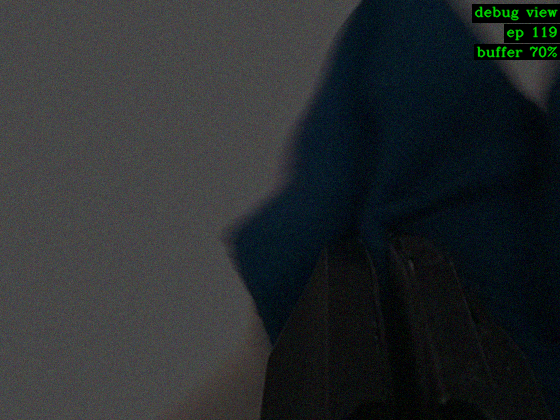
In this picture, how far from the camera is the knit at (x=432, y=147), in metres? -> 0.100 metres
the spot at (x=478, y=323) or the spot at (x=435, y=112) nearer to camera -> The spot at (x=478, y=323)
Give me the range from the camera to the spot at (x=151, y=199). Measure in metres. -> 0.125 metres
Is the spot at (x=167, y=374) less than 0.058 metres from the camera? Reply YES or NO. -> NO
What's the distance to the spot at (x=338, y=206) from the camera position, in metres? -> 0.095 metres
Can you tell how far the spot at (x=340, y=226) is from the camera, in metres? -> 0.093 metres
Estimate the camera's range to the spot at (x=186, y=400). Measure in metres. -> 0.105 metres
